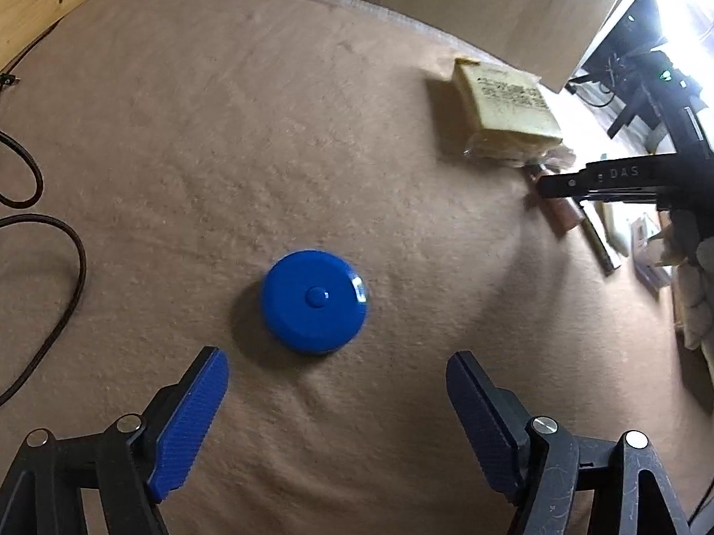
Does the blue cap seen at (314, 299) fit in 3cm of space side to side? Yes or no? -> No.
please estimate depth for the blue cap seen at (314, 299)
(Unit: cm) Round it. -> The camera is 16cm from the blue cap seen at (314, 299).
